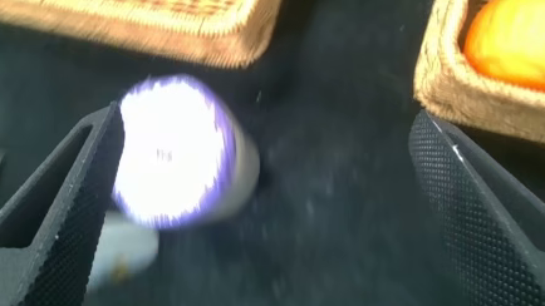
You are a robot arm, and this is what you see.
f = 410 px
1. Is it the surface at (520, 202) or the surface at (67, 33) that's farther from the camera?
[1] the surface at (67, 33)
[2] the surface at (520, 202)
1
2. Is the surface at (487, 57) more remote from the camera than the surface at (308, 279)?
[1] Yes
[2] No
2
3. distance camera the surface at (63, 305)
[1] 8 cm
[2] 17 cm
1
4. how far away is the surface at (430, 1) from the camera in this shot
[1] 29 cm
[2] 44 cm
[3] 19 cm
1
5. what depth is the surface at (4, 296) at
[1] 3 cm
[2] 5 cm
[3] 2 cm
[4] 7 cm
4
